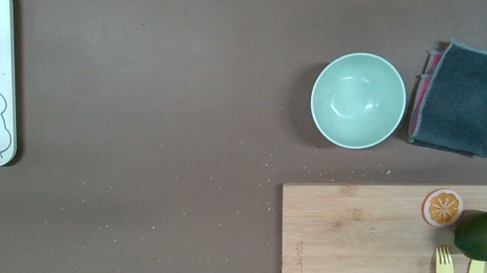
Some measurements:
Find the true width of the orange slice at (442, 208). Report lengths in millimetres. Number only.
59

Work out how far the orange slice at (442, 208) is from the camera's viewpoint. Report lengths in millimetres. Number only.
497

